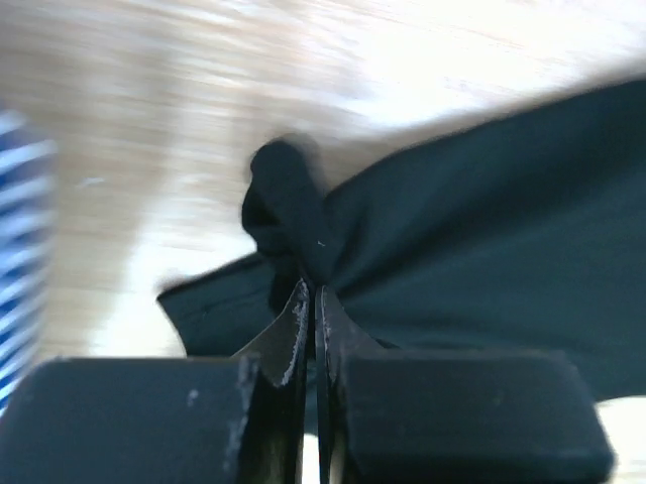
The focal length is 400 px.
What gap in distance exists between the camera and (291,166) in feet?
0.587

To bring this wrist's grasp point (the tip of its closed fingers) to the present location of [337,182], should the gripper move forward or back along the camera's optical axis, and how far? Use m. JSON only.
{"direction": "forward", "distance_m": 0.039}

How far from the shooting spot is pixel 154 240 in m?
0.187

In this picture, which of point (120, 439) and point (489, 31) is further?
point (489, 31)

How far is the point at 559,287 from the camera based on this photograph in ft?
0.726

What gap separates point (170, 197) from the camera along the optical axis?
0.591 feet

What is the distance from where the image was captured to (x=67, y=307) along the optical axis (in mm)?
195

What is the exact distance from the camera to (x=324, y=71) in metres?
0.168

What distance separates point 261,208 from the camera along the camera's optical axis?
0.185 meters

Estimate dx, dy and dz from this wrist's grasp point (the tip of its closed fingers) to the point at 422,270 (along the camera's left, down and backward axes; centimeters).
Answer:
(-5.3, -0.5, -5.1)

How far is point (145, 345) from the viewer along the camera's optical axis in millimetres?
210

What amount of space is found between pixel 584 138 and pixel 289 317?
6.82 inches

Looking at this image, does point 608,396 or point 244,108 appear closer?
point 608,396

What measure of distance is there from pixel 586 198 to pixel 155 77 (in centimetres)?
20.7

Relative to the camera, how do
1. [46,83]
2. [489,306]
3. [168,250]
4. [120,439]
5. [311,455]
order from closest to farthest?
[120,439] < [46,83] < [168,250] < [489,306] < [311,455]

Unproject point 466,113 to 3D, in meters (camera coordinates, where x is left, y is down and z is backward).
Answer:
(-0.066, -0.061, -0.183)

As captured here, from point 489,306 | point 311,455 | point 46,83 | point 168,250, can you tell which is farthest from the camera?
point 311,455

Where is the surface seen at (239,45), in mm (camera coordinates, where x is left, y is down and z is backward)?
(34, -80, -159)

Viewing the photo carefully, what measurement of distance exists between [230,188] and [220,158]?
0.014 m

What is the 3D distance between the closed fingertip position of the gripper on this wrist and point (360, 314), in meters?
0.067

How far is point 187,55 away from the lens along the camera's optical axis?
0.518 feet

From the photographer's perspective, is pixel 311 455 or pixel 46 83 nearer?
pixel 46 83

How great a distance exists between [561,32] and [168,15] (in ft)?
0.550

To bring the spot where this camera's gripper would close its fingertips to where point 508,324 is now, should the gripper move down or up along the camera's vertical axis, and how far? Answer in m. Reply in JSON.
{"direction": "down", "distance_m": 0.028}

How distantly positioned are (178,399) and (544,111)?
207 mm

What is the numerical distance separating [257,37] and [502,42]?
0.106 m

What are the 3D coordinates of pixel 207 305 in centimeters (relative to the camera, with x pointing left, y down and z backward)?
(6.0, 3.1, -20.2)
